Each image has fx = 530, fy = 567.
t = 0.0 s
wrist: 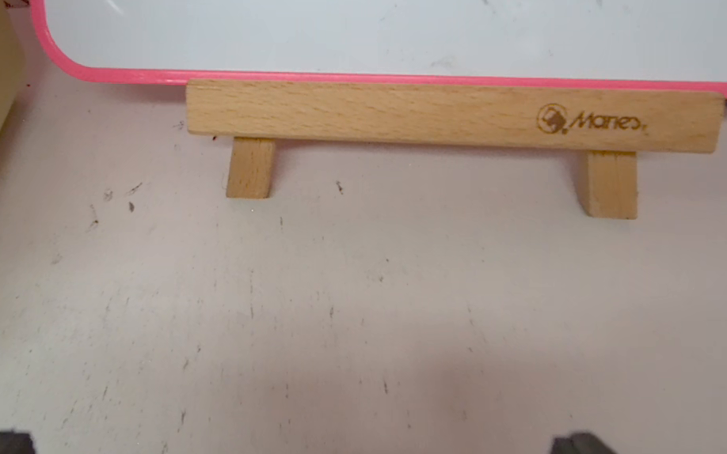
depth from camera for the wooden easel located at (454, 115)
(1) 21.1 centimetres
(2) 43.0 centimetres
1
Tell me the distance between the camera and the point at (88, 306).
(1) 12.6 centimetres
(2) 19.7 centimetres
2
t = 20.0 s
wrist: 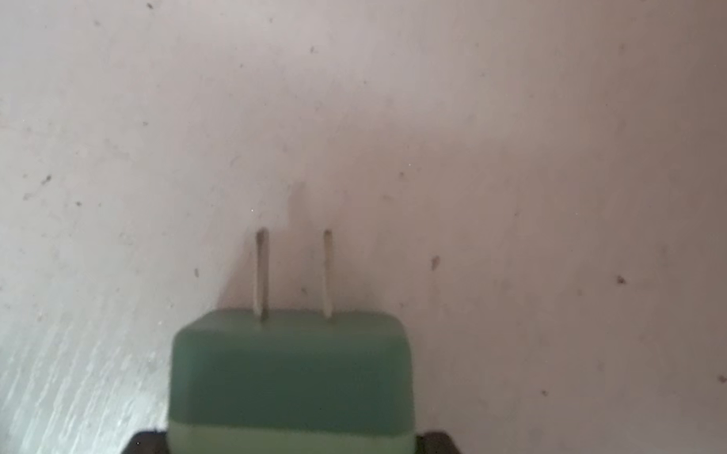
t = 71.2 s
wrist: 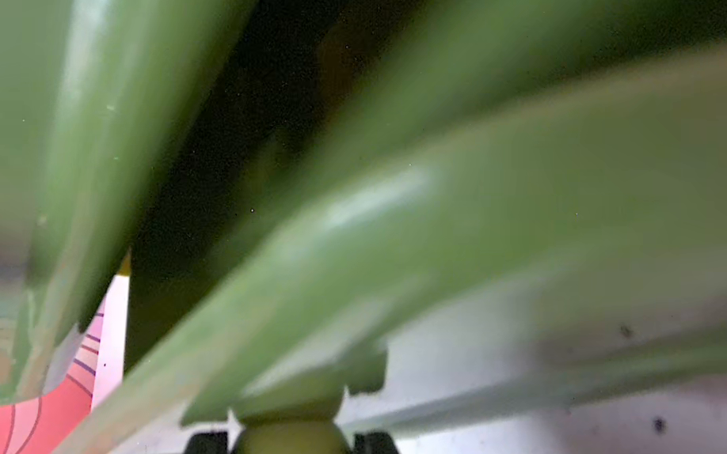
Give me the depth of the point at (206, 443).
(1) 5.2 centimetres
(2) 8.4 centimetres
2
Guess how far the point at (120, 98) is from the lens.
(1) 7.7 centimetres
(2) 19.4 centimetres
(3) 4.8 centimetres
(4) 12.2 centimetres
3
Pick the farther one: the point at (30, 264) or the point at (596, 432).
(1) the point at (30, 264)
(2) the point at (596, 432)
2
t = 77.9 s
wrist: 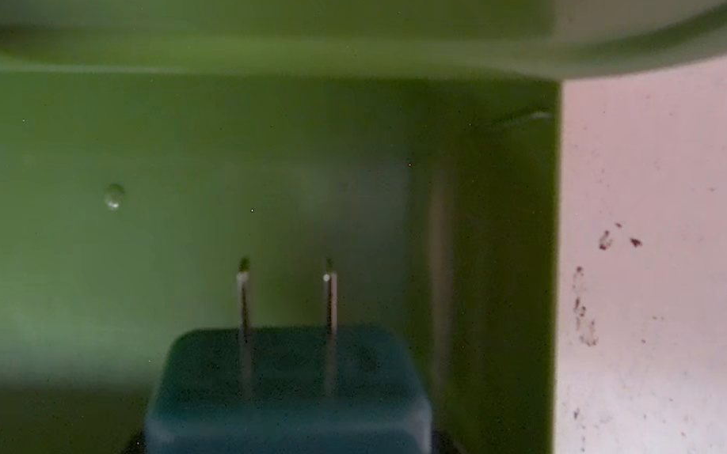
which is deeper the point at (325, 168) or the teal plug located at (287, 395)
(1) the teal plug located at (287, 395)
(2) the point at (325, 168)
2
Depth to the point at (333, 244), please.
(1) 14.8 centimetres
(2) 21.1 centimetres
1
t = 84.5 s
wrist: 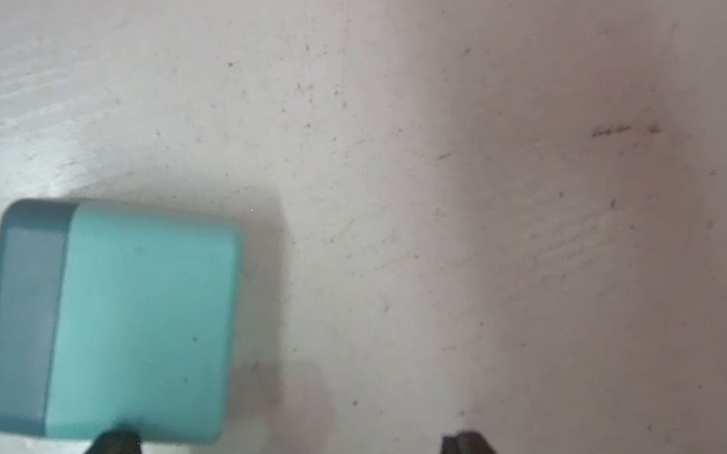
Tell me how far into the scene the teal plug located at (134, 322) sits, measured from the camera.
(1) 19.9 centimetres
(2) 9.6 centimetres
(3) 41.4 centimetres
2
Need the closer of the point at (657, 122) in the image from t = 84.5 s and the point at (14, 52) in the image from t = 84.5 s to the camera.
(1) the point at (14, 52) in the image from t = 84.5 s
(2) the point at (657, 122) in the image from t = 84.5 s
1
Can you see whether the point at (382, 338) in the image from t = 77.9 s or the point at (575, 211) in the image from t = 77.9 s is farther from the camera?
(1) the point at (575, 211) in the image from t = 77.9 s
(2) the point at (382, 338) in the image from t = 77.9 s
1
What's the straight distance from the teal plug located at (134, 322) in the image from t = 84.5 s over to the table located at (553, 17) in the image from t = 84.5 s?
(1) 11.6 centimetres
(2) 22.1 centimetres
1
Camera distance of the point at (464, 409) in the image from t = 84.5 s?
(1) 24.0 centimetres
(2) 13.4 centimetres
2
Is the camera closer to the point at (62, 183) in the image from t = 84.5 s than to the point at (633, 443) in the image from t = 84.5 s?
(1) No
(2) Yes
2
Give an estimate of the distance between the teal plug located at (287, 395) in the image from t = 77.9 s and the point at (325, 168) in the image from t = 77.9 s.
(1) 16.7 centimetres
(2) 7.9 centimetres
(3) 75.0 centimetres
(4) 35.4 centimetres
2
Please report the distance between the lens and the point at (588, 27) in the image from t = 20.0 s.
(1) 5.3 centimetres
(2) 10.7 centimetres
2
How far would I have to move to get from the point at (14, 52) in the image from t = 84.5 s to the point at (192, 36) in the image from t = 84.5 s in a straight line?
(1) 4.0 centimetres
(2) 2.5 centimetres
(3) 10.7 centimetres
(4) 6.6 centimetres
1
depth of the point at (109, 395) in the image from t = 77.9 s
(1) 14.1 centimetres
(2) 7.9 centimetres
1
